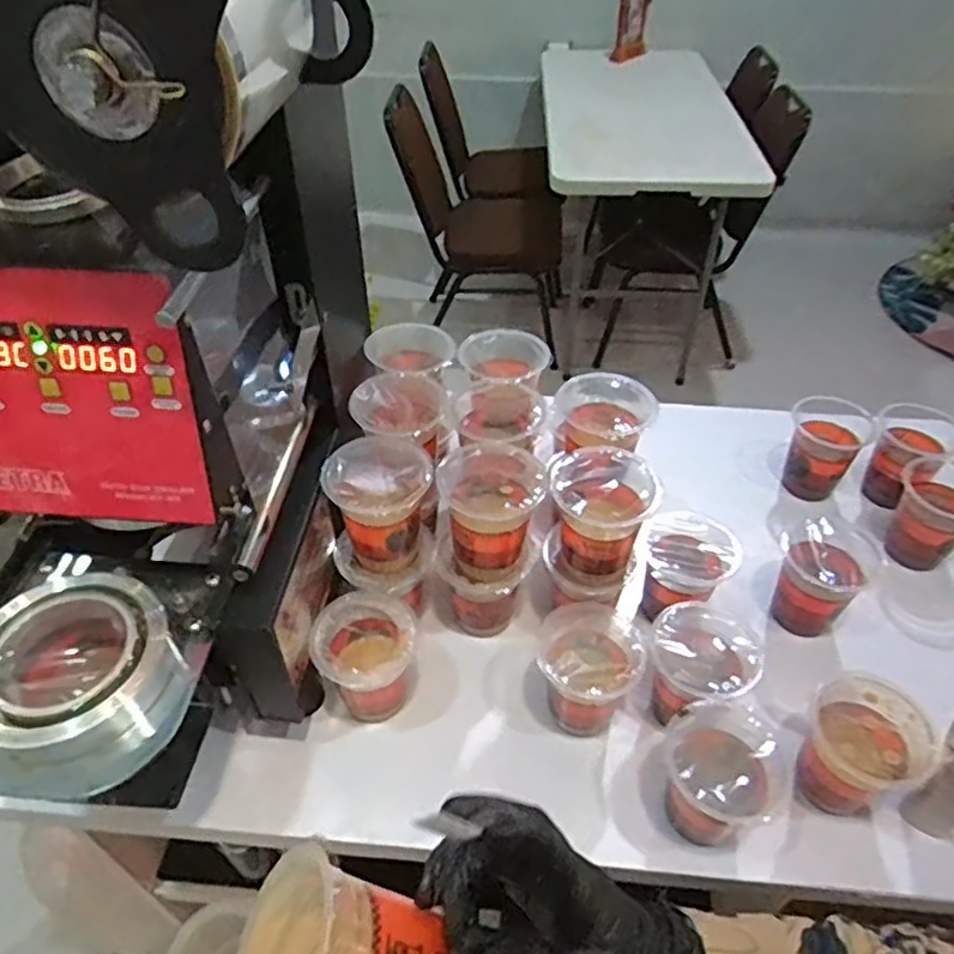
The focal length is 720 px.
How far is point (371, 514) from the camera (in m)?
0.588
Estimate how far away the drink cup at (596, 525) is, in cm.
63.5
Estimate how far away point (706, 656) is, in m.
0.584
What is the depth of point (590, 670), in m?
0.589
